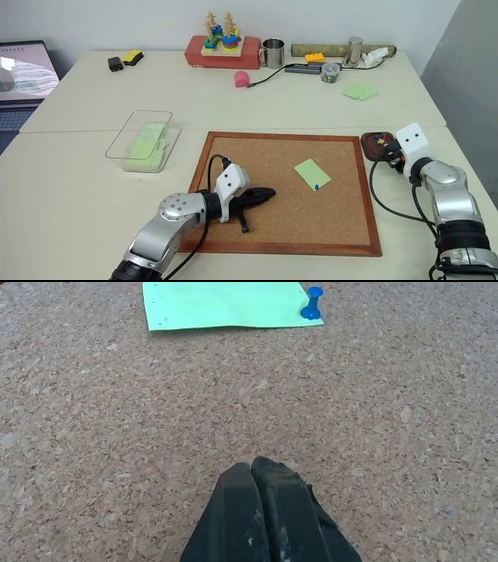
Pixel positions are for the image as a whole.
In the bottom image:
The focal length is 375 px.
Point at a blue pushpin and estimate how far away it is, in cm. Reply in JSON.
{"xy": [313, 302], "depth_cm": 15.7}
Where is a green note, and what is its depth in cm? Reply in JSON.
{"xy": [228, 300], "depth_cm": 16.8}
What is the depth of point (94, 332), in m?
0.150
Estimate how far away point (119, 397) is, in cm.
12.7
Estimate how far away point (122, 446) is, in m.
0.113
